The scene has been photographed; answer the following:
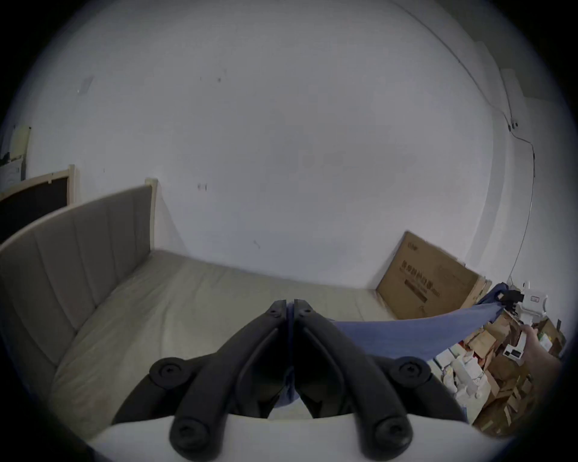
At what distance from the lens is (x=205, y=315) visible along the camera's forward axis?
534 mm

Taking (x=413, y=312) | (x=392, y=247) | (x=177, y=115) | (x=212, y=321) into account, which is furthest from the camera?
(x=392, y=247)

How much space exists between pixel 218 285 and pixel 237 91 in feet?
3.00

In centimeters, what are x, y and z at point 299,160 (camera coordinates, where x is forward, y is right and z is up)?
(76.0, 5.0, 33.8)

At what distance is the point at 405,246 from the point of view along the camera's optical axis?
0.98 meters

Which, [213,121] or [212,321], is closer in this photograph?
[212,321]

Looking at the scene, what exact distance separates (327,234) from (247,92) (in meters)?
0.83

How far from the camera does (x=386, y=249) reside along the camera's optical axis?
1033 millimetres

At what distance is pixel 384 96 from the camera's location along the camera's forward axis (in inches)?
26.38

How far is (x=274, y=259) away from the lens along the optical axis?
0.92 m

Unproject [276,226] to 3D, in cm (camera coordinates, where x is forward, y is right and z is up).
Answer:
(85.8, -6.3, 2.6)

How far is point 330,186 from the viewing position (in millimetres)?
826

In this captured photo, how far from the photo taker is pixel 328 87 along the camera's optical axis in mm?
639

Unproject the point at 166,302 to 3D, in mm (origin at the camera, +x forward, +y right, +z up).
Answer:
(505, -466, -268)

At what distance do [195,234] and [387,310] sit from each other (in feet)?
4.03

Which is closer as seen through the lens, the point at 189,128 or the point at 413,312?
the point at 189,128

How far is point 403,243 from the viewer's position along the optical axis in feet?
3.32

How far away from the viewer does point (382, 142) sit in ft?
2.53

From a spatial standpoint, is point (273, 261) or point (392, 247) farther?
point (392, 247)

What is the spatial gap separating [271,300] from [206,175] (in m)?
0.66

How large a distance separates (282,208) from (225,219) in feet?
0.95

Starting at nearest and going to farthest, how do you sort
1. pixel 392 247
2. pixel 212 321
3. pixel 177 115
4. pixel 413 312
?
pixel 212 321, pixel 177 115, pixel 413 312, pixel 392 247

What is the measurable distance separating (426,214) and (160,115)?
175.7 centimetres
